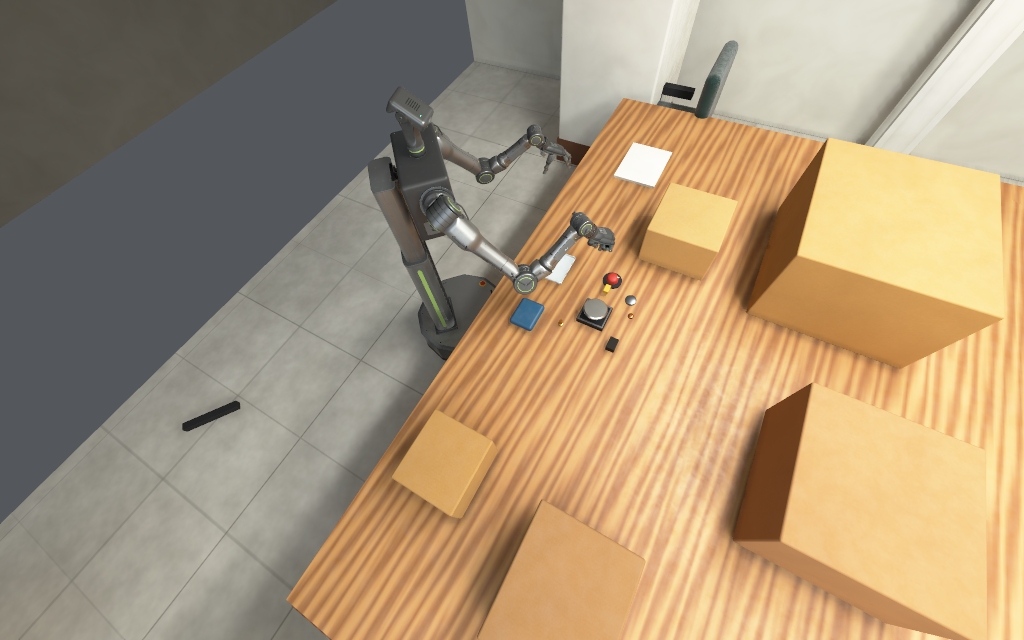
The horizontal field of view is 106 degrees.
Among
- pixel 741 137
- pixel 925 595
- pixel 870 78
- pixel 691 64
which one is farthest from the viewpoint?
pixel 691 64

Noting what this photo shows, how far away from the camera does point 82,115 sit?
3.891m

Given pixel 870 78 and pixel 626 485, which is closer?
pixel 626 485

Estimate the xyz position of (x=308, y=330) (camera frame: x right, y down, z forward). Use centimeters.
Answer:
(-149.7, 7.7, 284.3)

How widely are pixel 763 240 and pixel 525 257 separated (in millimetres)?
1201

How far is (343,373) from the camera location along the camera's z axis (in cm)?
264.6

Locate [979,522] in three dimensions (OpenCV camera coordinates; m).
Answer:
(1.256, 0.544, 1.039)

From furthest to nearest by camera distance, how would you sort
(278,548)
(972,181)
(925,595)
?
1. (278,548)
2. (972,181)
3. (925,595)

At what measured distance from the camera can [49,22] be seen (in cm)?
349.4

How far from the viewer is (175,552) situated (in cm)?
217.7

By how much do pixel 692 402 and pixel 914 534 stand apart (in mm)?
682

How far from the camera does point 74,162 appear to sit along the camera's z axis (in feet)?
13.021

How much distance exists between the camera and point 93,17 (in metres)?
3.706

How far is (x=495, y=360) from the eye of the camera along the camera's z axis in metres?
1.739

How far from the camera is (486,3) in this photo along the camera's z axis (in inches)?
154.55

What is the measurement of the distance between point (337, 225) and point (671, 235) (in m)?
2.796

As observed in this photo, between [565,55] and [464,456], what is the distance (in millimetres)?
2818

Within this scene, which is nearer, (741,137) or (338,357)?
(741,137)

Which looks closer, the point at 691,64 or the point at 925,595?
the point at 925,595

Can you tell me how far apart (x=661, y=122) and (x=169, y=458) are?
12.423 ft

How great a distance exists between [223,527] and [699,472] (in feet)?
8.402

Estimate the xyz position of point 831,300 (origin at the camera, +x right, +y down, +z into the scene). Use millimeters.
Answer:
(1217, -74, 1472)

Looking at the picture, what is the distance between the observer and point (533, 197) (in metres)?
3.334
